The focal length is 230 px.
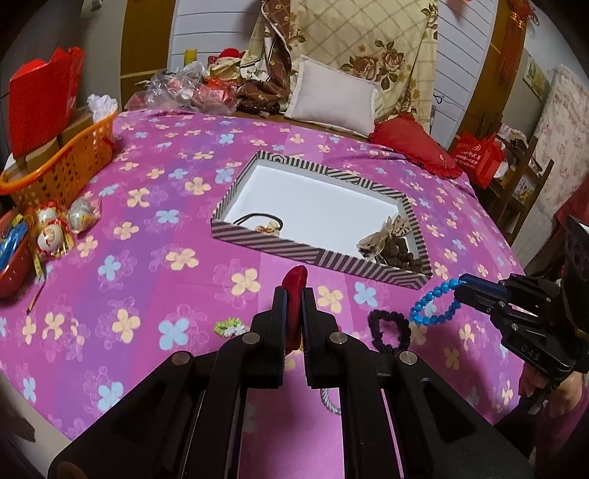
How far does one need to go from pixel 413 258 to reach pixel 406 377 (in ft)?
1.00

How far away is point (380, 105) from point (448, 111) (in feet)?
1.75

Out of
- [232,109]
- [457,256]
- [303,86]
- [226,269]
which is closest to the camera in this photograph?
[226,269]

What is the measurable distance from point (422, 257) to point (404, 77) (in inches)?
39.27

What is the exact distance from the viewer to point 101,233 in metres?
0.26

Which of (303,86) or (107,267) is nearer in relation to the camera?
(107,267)

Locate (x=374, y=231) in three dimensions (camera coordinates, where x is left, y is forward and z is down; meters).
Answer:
(-0.150, 0.387, -0.017)

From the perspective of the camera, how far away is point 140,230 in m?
0.29

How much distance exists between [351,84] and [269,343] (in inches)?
45.07

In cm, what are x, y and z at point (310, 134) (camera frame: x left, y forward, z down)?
(-5.9, 63.7, -32.4)

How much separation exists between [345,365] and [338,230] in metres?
0.31

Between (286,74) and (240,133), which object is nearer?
(240,133)

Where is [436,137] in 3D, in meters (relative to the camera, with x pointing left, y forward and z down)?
(-0.931, 1.129, -0.661)

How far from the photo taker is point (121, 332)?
0.18 metres

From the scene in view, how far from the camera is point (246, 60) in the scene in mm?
763

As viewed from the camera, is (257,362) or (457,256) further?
(457,256)

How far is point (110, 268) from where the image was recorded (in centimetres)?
23.2

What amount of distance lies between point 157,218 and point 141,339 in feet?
0.62

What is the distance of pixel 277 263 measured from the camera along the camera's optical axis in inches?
11.80

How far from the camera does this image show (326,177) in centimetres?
45.2

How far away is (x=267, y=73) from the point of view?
30.94 inches

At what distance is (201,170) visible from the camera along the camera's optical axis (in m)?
0.41

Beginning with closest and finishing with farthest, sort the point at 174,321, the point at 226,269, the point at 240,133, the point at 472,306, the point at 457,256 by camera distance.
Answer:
the point at 472,306 < the point at 174,321 < the point at 226,269 < the point at 457,256 < the point at 240,133
